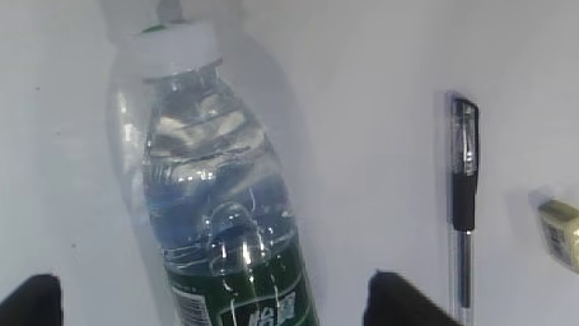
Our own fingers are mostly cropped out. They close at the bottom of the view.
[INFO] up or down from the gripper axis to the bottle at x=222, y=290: down
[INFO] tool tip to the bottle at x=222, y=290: 128mm
